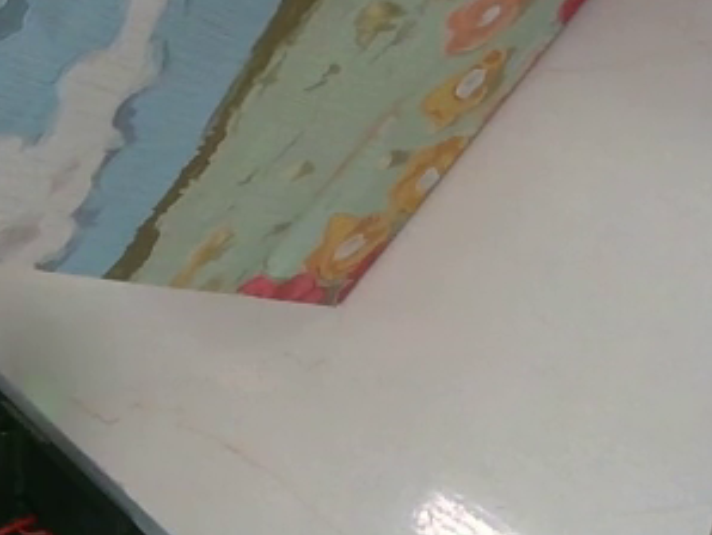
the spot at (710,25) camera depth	31.7 centimeters
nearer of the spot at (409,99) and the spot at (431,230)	the spot at (409,99)
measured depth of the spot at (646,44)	32.8 centimeters
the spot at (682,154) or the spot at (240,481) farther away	the spot at (240,481)
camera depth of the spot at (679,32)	32.2 centimeters
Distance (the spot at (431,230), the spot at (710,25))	12.0 centimeters
